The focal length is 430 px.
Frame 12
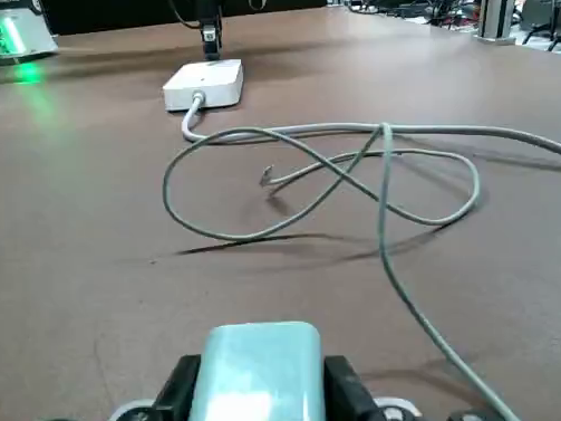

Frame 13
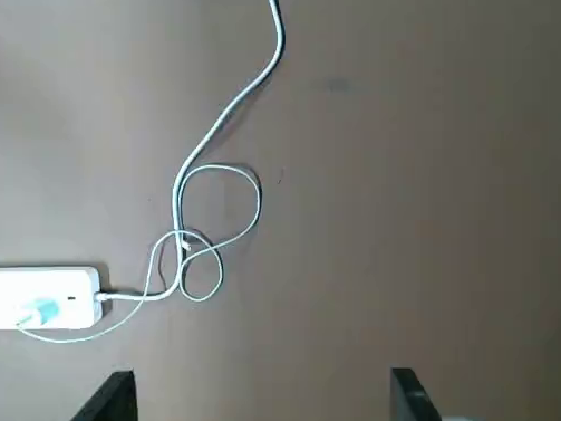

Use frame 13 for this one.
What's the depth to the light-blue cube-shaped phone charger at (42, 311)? about 62.3 centimeters
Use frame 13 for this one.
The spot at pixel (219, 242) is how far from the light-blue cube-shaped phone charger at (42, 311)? about 27.1 centimeters
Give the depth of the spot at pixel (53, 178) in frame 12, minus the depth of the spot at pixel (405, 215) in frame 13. -24.2 centimeters
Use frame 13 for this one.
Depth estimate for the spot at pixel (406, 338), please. about 63.4 centimeters
